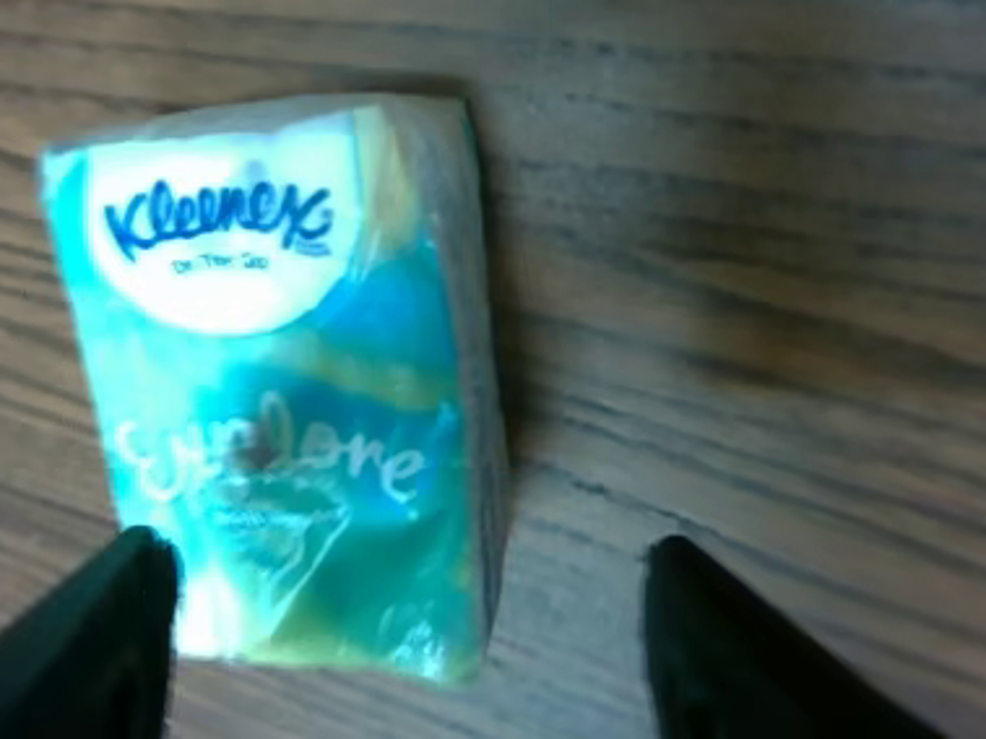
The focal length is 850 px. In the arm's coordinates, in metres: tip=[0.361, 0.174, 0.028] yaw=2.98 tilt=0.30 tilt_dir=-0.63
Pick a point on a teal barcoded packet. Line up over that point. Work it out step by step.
Teal barcoded packet: pixel (266, 227)
Going straight down, the gripper lands at: (448, 532)
Offset right in the image ≈ -0.022 m
Offset up in the image ≈ 0.037 m
Image right, in the arm's axes = (cos(yaw), sin(yaw)) = (cos(2.98), sin(2.98)) = (-0.987, 0.161)
Image up, in the arm's axes = (-sin(yaw), cos(yaw)) = (-0.161, -0.987)
Move = offset right · image right + offset up · image up = -0.022 · (-0.987, 0.161) + 0.037 · (-0.161, -0.987) = (0.016, -0.040) m
New position = tip + move = (0.361, 0.174) + (0.016, -0.040) = (0.377, 0.134) m
Distance to move = √(0.016² + (-0.040)²) = 0.043 m
Lined up to begin with (within 0.02 m)? 0.043 ≥ 0.02, so no
